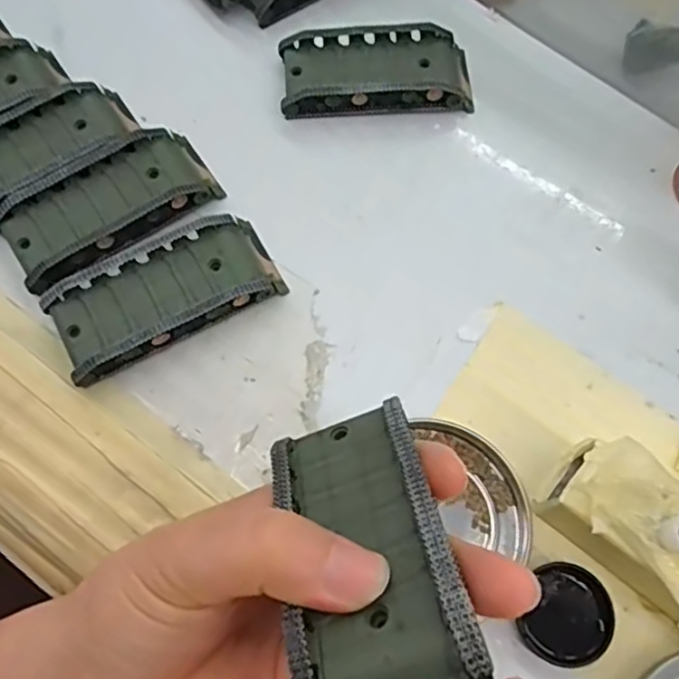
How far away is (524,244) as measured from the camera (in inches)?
12.36

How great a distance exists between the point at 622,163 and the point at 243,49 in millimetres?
207

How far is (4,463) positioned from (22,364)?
0.043 m

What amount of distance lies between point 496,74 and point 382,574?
0.943ft

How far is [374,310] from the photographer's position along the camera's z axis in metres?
0.300

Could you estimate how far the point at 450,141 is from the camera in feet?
1.095

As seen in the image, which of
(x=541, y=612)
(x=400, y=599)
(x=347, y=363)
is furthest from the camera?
(x=347, y=363)

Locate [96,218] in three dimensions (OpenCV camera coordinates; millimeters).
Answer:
(-111, -55, 302)

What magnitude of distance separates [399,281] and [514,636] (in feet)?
0.510

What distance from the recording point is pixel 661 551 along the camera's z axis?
23.1 cm

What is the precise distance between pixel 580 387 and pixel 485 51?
0.193 m

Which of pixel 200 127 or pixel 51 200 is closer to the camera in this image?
pixel 51 200

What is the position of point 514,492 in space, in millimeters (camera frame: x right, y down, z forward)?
(71, 62, 266)

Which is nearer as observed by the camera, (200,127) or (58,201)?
(58,201)

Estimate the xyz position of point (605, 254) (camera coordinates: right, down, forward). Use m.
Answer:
(0.126, -0.040, 0.313)

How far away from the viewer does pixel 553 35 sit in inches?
14.29

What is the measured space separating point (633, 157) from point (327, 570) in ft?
0.902

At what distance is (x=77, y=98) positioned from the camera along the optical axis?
32.4 centimetres

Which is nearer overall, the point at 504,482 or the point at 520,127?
the point at 504,482

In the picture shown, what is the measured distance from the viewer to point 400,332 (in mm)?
296

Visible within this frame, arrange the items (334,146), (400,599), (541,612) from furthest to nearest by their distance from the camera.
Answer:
1. (334,146)
2. (541,612)
3. (400,599)

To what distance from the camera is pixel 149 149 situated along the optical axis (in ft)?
1.032

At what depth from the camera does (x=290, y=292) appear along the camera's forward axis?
0.302 m
